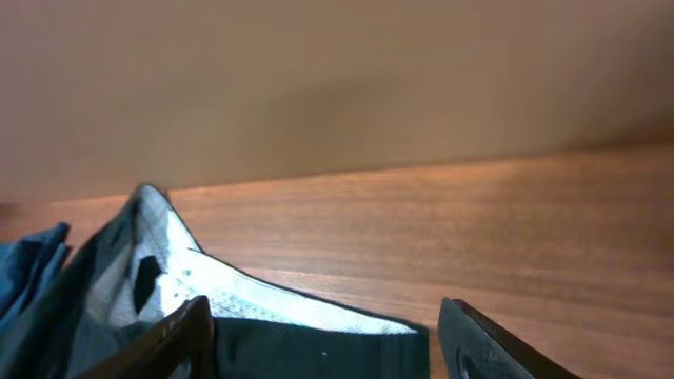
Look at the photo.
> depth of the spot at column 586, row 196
22cm
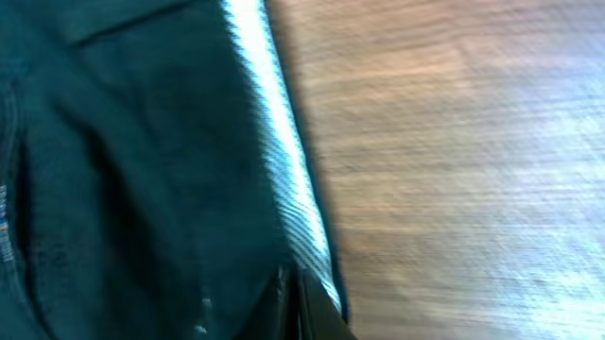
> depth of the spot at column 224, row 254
12cm
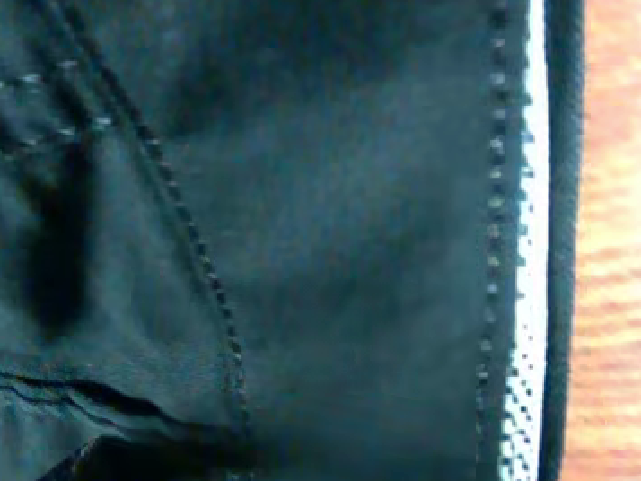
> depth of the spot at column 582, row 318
9cm
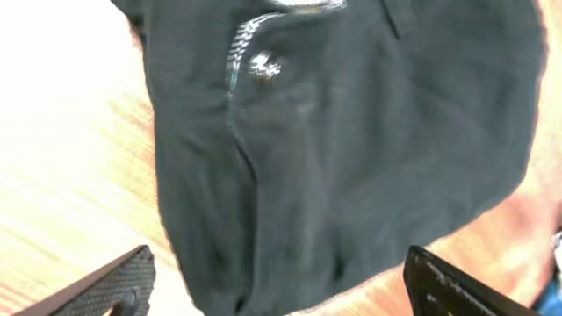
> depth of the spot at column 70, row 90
14cm
